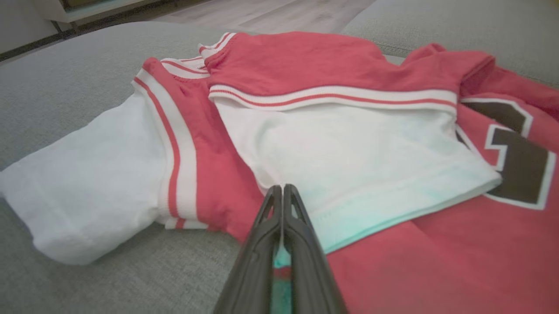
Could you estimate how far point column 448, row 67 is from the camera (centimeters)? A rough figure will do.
14cm.
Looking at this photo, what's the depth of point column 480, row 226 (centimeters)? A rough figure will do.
10cm.
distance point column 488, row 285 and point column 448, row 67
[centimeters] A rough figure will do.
14cm.
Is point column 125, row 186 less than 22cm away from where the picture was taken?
Yes.
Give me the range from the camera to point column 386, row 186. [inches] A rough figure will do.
4in.
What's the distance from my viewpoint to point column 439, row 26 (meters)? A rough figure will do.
0.40m.
